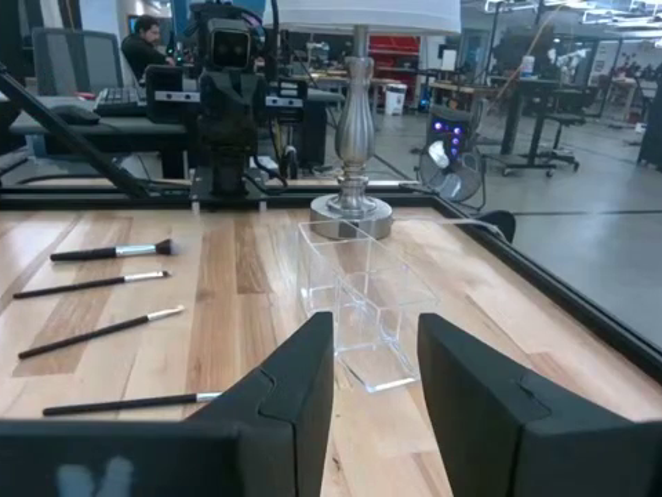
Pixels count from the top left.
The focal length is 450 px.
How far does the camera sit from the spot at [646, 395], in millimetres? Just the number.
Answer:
368
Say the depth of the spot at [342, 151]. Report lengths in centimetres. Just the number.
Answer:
60.8
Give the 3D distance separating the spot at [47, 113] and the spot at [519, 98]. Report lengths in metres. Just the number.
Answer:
4.723
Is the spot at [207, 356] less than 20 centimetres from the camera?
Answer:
Nope.
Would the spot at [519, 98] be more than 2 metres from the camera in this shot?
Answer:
Yep.
